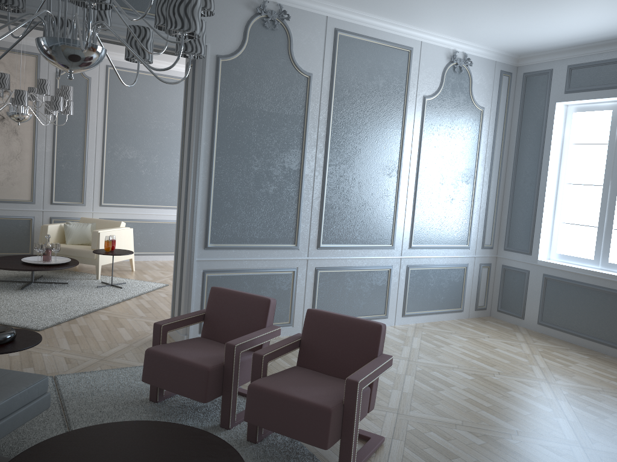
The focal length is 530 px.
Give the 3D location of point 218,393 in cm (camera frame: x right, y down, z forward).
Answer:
(-46, 88, 274)

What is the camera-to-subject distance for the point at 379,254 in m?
4.91

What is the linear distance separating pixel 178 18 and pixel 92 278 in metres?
4.92

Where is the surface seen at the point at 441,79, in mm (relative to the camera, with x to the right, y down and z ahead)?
(1255, -1349, 5045)

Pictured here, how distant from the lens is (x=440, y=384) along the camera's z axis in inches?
145

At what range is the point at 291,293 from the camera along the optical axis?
4.48 m

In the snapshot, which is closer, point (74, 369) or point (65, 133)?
point (74, 369)

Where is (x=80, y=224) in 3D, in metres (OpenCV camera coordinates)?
(-2.79, 0.03, 6.52)

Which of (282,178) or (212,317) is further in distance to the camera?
(282,178)

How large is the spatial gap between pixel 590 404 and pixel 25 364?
370 centimetres

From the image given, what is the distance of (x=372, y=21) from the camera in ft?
15.0

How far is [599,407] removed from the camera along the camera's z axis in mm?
3486

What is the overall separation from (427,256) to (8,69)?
5335mm

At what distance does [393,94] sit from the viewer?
4.78m

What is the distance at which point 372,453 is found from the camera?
2634 millimetres

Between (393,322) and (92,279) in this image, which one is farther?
(92,279)

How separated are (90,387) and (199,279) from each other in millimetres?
1133

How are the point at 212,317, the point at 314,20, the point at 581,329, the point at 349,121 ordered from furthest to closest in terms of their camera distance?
the point at 581,329 > the point at 349,121 > the point at 314,20 > the point at 212,317

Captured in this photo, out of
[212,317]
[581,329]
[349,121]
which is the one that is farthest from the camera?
[581,329]

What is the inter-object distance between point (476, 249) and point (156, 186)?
4353 mm

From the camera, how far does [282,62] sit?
419 centimetres

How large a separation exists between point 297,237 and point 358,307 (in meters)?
0.94

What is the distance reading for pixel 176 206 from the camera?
24.9ft
